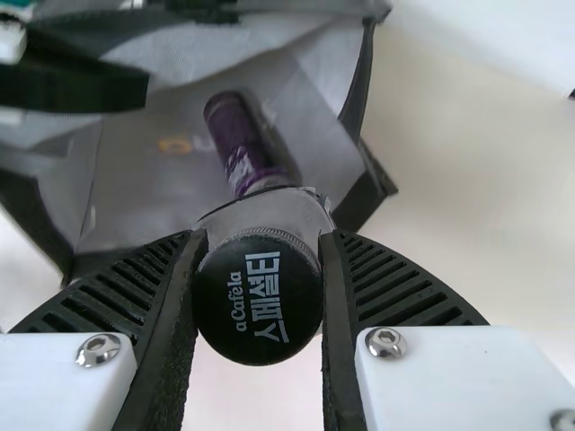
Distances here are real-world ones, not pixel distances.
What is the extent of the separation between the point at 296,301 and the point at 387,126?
1.151 ft

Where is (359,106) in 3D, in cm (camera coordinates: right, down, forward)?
(4.1, -6.2, 20.3)

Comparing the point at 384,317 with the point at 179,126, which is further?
the point at 179,126

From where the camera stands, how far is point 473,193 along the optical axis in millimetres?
359

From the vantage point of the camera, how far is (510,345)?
0.062 m

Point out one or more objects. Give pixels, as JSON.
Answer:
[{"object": "can", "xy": [238, 144]}]

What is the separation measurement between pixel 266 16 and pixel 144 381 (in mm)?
201

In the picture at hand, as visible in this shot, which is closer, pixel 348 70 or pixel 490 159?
pixel 348 70

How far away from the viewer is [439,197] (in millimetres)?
365

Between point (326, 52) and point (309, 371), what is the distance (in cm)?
27.4

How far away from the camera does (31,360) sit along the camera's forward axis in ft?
0.198

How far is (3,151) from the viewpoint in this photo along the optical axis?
0.205 metres

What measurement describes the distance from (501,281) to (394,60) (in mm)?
285

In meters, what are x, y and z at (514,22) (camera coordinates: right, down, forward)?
(0.226, -0.192, 0.349)

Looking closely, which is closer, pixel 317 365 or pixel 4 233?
pixel 317 365

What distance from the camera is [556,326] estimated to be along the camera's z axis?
0.996 feet

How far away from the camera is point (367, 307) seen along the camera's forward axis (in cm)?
7.9

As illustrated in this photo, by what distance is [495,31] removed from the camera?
36.8 cm
